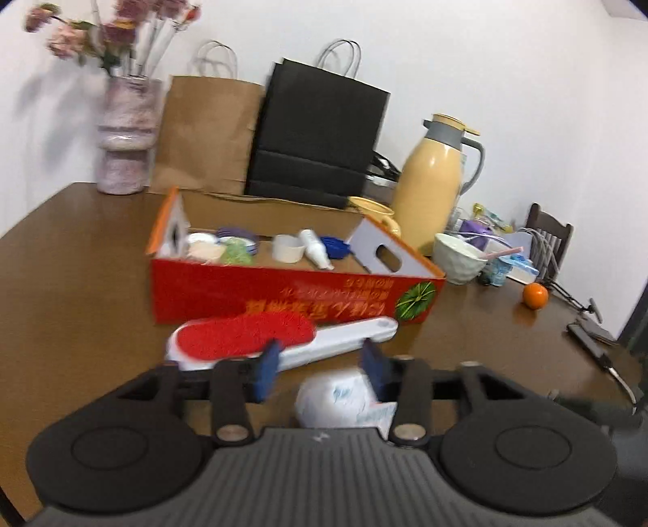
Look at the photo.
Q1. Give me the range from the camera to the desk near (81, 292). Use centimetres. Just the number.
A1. 24.1

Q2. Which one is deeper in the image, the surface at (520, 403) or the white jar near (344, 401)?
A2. white jar near (344, 401)

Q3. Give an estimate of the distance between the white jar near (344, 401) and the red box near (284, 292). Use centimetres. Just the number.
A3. 12.3

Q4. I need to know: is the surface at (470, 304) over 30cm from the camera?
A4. yes

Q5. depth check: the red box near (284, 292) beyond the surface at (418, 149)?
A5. no

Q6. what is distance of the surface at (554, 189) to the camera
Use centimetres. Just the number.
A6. 105.9

